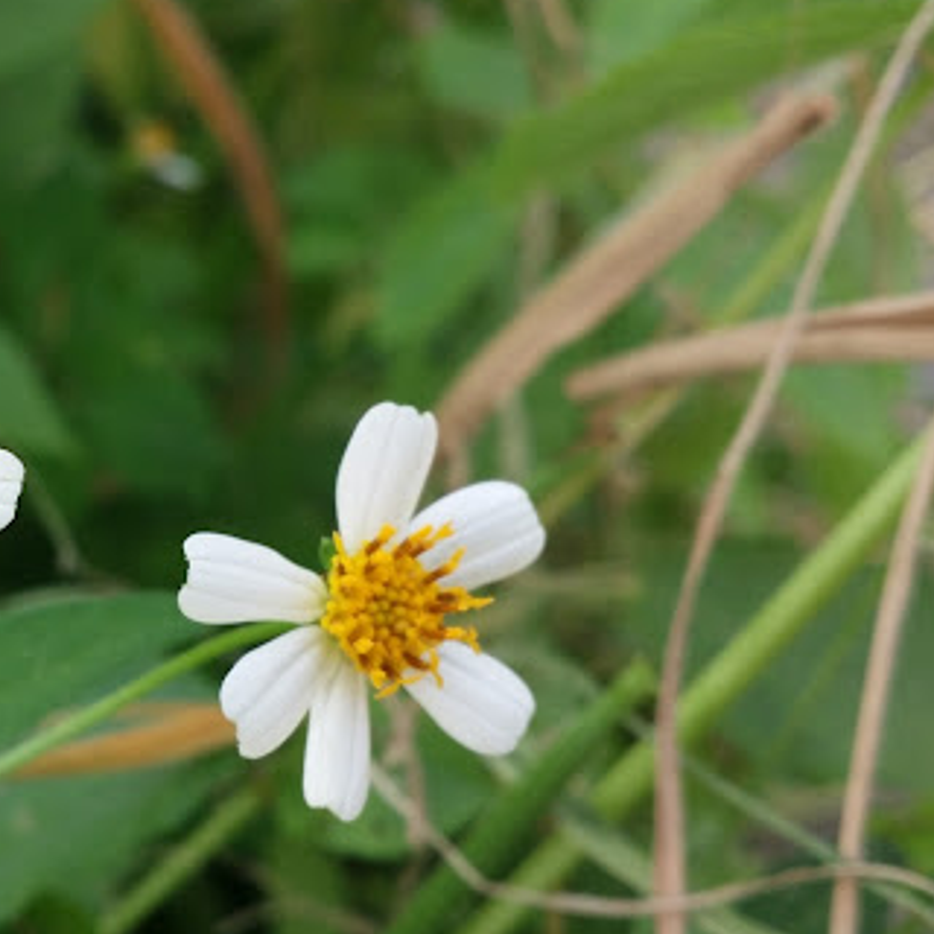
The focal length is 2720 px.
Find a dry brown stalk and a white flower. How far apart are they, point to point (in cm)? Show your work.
Dry brown stalk: at (757, 348), depth ≈ 21.7 cm
White flower: at (372, 611), depth ≈ 17.5 cm
Difference across the image ≈ 4.0 cm
Depth difference = 21.7 − 17.5 = 4.2 cm
Straight-line distance = √(difference across the image² + depth difference²) = √(4.0² + 4.2²) = 5.8 cm
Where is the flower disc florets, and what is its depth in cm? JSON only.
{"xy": [395, 605], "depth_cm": 17.6}
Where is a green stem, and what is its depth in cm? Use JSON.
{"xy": [13, 754], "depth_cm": 18.0}
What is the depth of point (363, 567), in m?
0.176
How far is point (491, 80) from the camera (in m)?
0.305
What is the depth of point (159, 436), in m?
0.286
